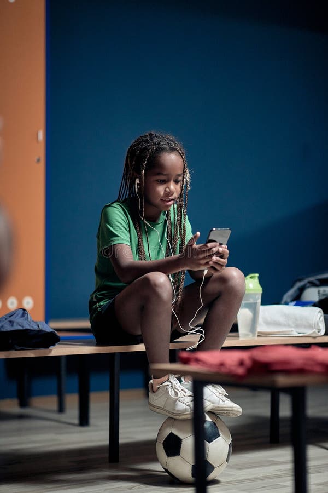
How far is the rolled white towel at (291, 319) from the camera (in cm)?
724.1
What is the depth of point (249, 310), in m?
7.15
